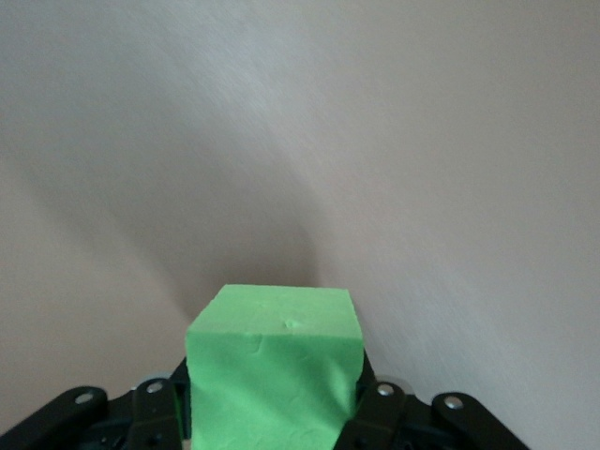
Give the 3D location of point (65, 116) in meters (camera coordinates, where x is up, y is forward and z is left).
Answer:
(0.063, 0.201, 0.133)

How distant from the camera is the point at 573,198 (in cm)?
20.3

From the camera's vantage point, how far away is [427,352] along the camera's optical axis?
213 mm

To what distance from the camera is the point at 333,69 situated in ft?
0.646

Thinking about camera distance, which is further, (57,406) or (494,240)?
(494,240)

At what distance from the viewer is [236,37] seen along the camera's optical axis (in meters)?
0.196

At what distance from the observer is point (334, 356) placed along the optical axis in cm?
11.8

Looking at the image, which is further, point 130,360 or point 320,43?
point 130,360

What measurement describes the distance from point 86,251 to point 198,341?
13.1 centimetres

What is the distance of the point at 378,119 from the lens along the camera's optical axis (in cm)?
19.9

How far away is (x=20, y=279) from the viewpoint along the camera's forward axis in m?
0.212

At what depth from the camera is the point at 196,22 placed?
195mm

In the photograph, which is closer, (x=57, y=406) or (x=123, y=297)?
(x=57, y=406)

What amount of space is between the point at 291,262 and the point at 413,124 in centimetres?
10.3

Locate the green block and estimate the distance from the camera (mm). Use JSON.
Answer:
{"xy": [273, 370], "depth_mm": 118}

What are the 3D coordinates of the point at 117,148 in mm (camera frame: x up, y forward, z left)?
(45, 203, 104)

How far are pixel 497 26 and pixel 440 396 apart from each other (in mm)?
190

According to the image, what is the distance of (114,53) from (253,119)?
0.275 feet
